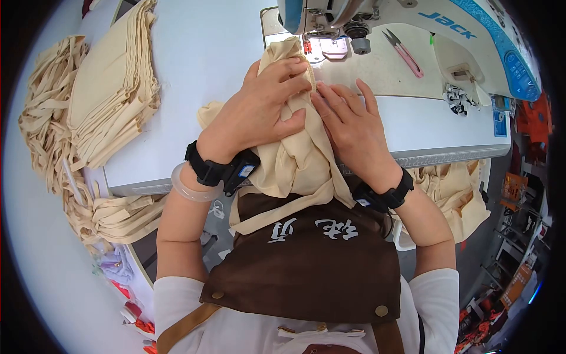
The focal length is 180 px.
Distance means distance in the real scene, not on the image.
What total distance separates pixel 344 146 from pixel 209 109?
0.19 m

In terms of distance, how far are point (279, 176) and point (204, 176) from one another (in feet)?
0.31

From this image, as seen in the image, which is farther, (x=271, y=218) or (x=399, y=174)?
(x=271, y=218)

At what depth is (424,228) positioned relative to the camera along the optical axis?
0.22 m

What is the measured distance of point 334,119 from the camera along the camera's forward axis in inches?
8.56

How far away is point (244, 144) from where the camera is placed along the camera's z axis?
0.21 meters

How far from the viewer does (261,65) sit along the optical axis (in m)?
0.21

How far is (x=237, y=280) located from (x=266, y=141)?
0.17 m

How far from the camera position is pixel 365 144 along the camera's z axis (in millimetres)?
205

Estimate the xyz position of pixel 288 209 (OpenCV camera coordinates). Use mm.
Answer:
(10, 55, 280)

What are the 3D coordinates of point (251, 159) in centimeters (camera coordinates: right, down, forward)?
(-4.2, -2.0, 24.5)

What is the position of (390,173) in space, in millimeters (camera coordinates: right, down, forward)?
(147, -1, 215)

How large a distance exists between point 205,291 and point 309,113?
26.3 centimetres

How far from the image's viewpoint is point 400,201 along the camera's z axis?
0.727 ft

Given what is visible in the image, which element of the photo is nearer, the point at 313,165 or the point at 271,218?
the point at 313,165

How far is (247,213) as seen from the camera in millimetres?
445

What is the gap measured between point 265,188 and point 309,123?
10.8cm

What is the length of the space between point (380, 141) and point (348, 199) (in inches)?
4.58

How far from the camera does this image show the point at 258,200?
1.410 feet

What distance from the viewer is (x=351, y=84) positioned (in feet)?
0.78
